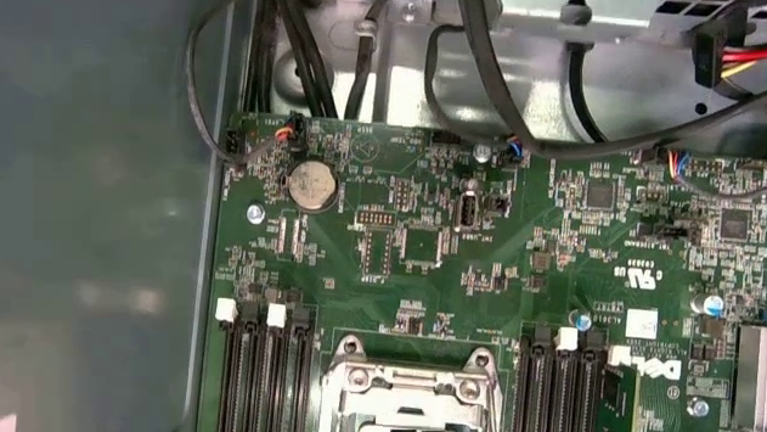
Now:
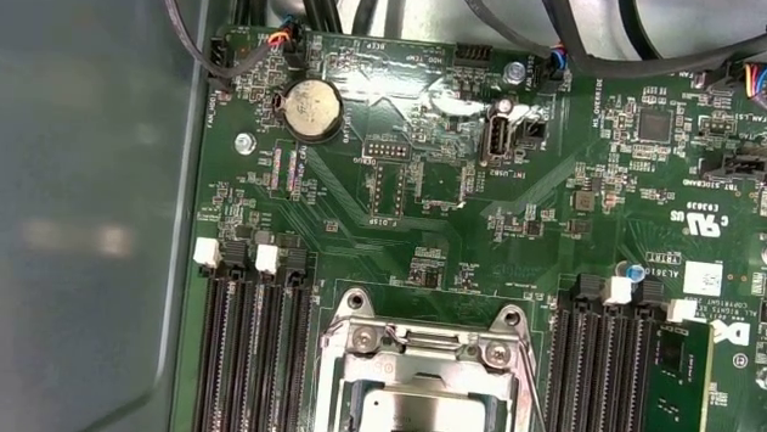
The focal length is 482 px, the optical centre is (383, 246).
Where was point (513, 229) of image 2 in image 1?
[482, 284]
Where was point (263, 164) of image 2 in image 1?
[271, 231]
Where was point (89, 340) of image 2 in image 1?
[136, 391]
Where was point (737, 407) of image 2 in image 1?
[671, 431]
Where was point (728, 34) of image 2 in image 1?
[663, 112]
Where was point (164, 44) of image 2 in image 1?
[190, 141]
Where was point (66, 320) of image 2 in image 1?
[121, 379]
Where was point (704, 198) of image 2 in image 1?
[642, 256]
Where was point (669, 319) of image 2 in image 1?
[609, 362]
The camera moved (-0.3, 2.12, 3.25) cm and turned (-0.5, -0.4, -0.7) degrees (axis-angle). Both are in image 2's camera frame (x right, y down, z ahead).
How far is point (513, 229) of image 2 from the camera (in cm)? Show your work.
Match in image 1: (482, 284)
Lens distortion: small
With the camera's turn undone = (482, 284) rotated by (0.5, 0.4, 0.7) degrees = (485, 281)
Disparity in y = 281 − 229 = 52 px
Pixels from centre = 281 − 246 = 35 px
Depth = (focal length × move down − pixels from centre × move ahead) ÷ disparity = (482 × 2.12 − 35 × 3.25) ÷ 52 = (1021.84 − 113.75) ÷ 52 = 908.09 ÷ 52 = 17.5 cm
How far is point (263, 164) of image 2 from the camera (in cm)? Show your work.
Match in image 1: (271, 231)
Lens distortion: small
With the camera's turn undone = (271, 231) rotated by (0.5, 0.4, 0.7) degrees = (275, 225)
Disparity in y = 225 − 164 = 61 px
Pixels from centre = 225 − 246 = -21 px
Depth = (focal length × move down − pixels from centre × move ahead) ÷ disparity = (482 × 2.12 − (-21) × 3.25) ÷ 61 = (1021.84 − (-68.25)) ÷ 61 = 1090.09 ÷ 61 = 17.9 cm
